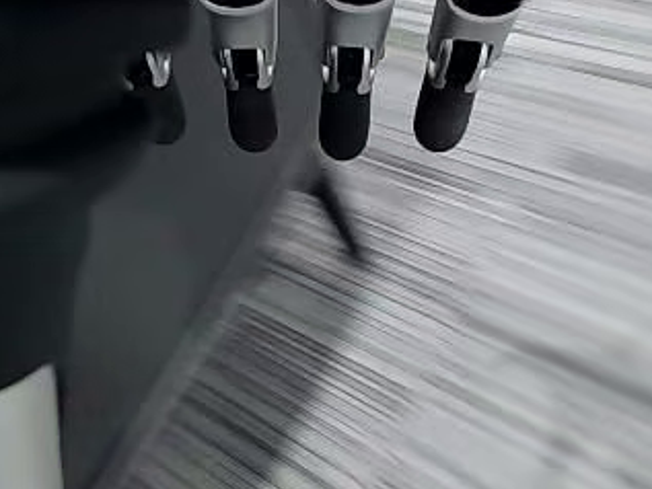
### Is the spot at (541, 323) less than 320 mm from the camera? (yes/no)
no

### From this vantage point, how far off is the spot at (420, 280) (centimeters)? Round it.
It's about 67 cm away.

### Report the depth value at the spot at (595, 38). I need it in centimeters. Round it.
Maybe 77 cm.

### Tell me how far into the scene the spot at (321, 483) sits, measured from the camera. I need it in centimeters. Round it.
It's roughly 59 cm from the lens.

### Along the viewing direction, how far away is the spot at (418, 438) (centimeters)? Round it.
Depth: 59 cm.

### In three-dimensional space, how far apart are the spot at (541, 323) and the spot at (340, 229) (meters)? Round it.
~0.21 m

